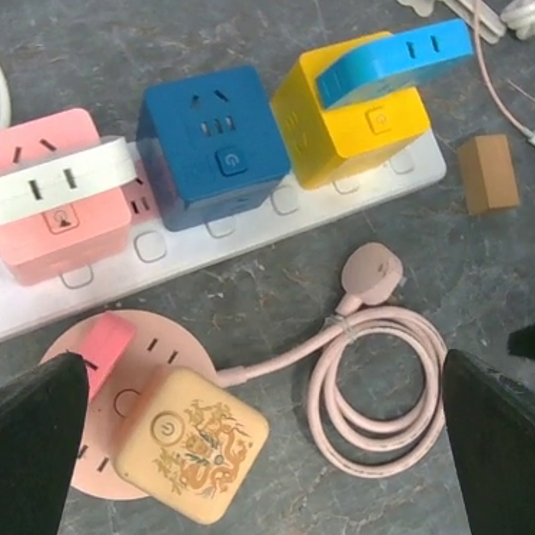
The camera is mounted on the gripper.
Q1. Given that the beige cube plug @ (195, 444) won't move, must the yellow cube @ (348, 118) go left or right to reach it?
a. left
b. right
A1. a. left

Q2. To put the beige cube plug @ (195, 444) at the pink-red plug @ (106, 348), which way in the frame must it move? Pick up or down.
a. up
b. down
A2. a. up

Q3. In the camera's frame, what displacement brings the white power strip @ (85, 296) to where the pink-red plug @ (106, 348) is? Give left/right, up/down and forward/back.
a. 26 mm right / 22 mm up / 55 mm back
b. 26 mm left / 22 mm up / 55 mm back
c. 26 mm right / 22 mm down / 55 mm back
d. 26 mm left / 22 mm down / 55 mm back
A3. c. 26 mm right / 22 mm down / 55 mm back

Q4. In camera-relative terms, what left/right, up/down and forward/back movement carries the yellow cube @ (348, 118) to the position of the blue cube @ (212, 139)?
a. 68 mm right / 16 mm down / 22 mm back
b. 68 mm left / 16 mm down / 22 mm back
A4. b. 68 mm left / 16 mm down / 22 mm back

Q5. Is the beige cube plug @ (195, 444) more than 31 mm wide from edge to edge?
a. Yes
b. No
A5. a. Yes

